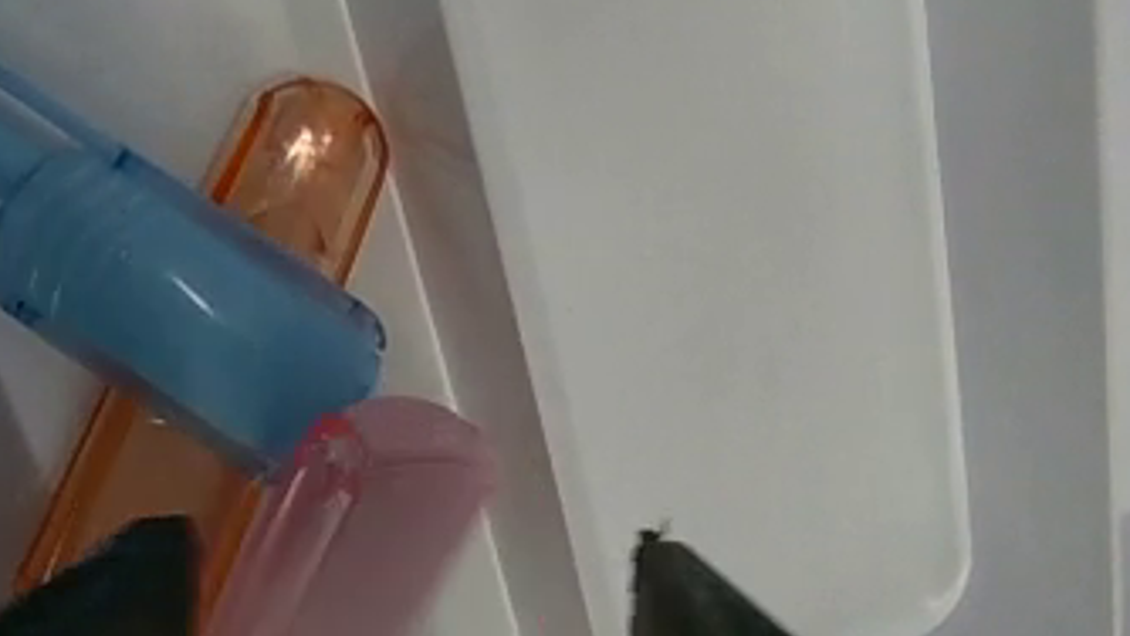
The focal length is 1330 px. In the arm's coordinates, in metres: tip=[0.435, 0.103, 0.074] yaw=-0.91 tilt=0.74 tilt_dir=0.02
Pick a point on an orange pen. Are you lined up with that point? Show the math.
Orange pen: pixel (302, 164)
Going straight down, the gripper lands at: (302, 477)
Gap right in the image: about 0.008 m
Gap up in the image: about 0.038 m
Image right, in the arm's axes = (cos(yaw), sin(yaw)) = (cos(-0.91), sin(-0.91)) = (0.614, -0.790)
Image up, in the arm's axes = (-sin(yaw), cos(yaw)) = (0.790, 0.614)
Move = gap right * image right + gap up * image up = 0.008 * (0.614, -0.790) + 0.038 * (0.790, 0.614) = (0.035, 0.017) m
New position = tip + move = (0.435, 0.103) + (0.035, 0.017) = (0.470, 0.120) m
Length of the move = sqrt(0.035^2 + 0.017^2) = 0.039 m
Lined up (within 0.02 m)? 0.039 >= 0.02, so no
